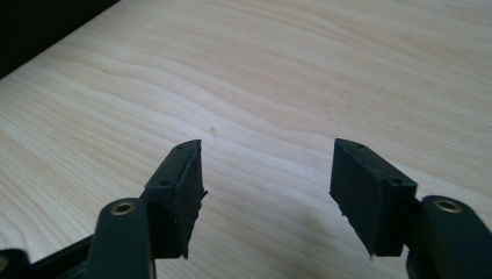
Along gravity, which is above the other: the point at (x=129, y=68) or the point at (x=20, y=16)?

The point at (x=20, y=16) is higher.

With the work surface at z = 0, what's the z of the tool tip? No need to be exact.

The tips are 3 centimetres up.

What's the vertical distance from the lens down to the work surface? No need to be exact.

The camera is at 13 centimetres.

